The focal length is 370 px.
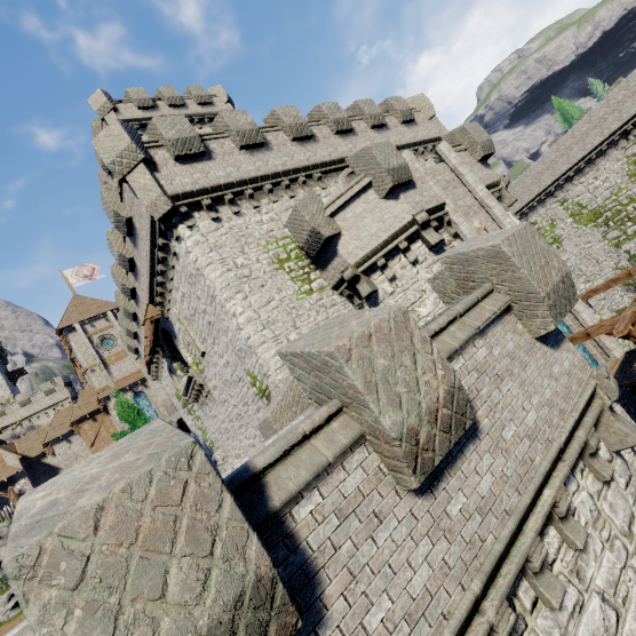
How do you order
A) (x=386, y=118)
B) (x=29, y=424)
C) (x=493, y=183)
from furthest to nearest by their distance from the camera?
(x=29, y=424) > (x=386, y=118) > (x=493, y=183)

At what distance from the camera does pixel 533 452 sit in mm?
5212

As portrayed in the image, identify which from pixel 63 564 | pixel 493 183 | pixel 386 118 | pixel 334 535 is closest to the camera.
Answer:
pixel 63 564

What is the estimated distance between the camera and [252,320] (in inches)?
531

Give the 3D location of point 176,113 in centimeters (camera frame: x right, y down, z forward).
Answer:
(-1156, -1686, 3067)

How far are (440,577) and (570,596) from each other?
2642mm

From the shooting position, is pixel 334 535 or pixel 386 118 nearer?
pixel 334 535

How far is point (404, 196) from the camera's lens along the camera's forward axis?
13.7 metres

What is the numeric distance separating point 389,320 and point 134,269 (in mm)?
18317

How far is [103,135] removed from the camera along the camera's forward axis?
13946 mm

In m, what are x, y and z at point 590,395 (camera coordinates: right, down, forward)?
(4.83, 1.36, 6.25)

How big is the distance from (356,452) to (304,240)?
1129 centimetres

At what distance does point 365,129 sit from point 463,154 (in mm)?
6627

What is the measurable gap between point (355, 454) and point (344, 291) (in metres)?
11.2

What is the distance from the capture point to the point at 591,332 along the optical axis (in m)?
11.2

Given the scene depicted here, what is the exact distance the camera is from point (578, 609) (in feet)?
16.2

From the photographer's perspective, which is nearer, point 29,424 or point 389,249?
point 389,249

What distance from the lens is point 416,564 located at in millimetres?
3899

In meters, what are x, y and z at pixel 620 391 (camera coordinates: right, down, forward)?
(12.35, 2.99, 14.37)

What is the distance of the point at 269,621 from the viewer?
292 centimetres

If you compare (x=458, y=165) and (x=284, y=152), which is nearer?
(x=458, y=165)

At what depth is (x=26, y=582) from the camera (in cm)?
244

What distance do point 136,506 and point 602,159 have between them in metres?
41.0
